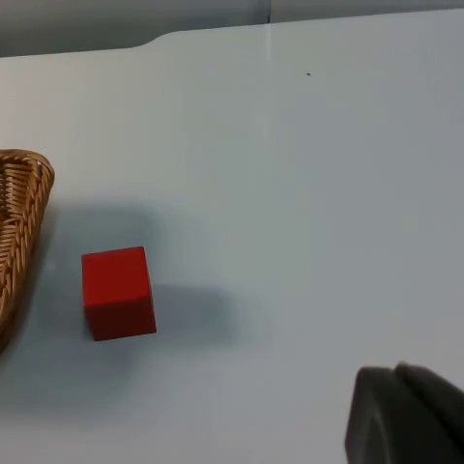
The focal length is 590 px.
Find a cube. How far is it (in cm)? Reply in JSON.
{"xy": [118, 306], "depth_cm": 42.5}
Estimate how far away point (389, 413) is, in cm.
9.8
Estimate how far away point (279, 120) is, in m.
0.62
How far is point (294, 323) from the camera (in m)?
0.45
